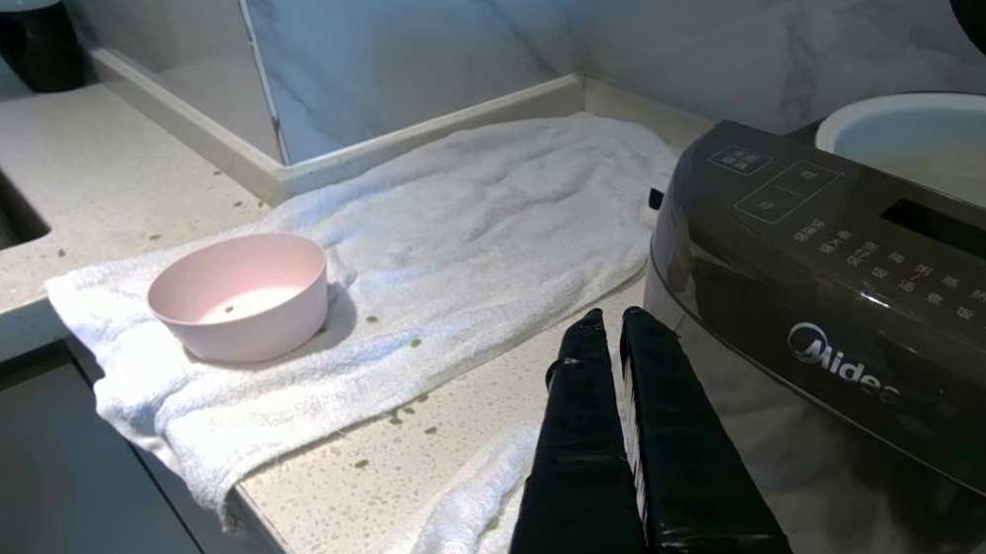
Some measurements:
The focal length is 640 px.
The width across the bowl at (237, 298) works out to 120 mm.
